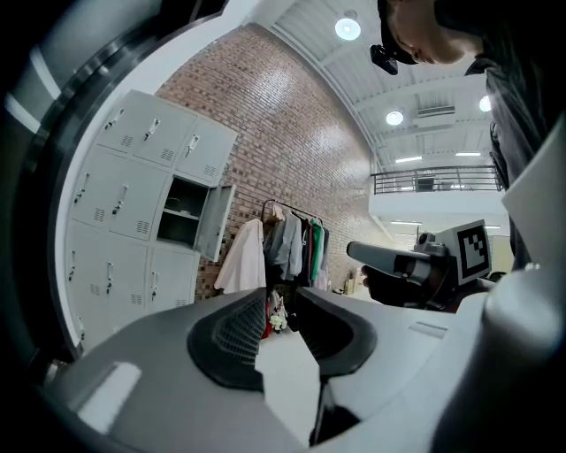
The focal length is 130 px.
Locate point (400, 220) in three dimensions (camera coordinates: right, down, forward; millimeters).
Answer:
(5127, -198, 4805)

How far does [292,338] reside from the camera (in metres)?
1.197

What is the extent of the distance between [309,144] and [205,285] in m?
2.509

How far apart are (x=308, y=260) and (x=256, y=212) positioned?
0.790 m

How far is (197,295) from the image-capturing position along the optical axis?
109.5cm

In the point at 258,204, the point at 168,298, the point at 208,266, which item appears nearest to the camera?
the point at 168,298

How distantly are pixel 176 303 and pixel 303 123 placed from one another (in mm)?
2836

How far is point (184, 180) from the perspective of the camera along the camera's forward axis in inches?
28.23

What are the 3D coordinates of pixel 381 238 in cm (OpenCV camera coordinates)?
(512.9, 69.6, 609.5)

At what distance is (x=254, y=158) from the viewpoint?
56.89 inches

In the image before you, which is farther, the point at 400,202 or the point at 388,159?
the point at 388,159

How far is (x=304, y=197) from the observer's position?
2025mm

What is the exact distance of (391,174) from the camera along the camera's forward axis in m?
4.512

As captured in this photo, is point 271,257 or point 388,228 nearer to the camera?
point 271,257

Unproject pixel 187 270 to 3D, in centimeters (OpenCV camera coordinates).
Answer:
(-60.8, 28.3, 70.9)

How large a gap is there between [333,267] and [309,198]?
166.6cm

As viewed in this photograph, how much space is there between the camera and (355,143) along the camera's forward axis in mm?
3593

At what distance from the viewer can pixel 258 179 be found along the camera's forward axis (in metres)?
1.499

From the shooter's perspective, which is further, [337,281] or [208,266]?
[337,281]

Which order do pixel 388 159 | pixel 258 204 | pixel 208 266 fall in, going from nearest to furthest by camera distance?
1. pixel 208 266
2. pixel 258 204
3. pixel 388 159

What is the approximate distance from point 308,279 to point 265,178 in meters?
1.273

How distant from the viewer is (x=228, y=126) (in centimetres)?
121.2

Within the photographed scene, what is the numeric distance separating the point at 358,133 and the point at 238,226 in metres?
5.342
